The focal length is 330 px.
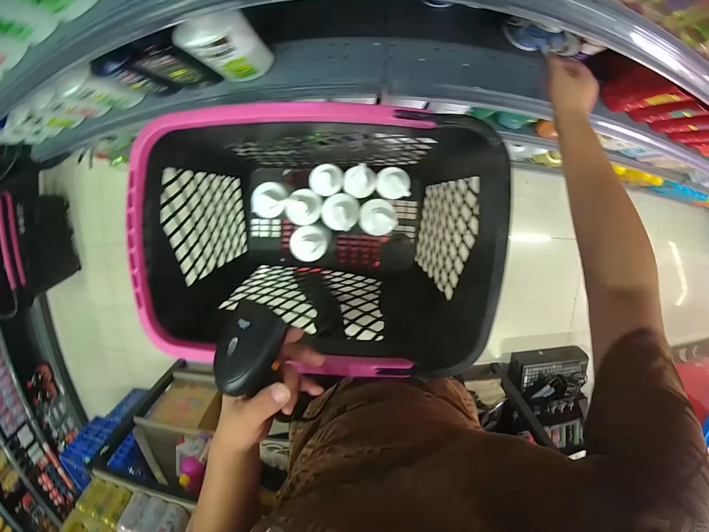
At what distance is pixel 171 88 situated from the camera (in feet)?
1.48

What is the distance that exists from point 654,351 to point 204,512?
51.1 cm

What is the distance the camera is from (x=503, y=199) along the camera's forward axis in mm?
412

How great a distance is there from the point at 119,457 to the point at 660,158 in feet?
7.25

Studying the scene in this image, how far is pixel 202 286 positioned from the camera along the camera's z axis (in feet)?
2.09

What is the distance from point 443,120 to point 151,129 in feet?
1.37

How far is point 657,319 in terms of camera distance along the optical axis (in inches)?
9.15

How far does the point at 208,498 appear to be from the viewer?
0.29m

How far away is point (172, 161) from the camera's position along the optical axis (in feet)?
1.81

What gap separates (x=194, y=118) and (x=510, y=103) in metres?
0.54

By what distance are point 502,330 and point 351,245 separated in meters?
1.09

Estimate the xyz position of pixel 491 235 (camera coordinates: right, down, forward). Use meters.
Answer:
(0.193, -0.044, 0.439)

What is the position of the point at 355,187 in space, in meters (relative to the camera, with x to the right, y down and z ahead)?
(0.000, -0.156, 0.644)

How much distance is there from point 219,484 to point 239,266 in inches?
23.04

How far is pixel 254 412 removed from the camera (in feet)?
0.91

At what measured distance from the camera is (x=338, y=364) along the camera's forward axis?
1.564 ft

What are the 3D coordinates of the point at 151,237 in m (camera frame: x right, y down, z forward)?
(-0.333, -0.050, 0.467)

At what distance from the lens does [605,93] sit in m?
0.45
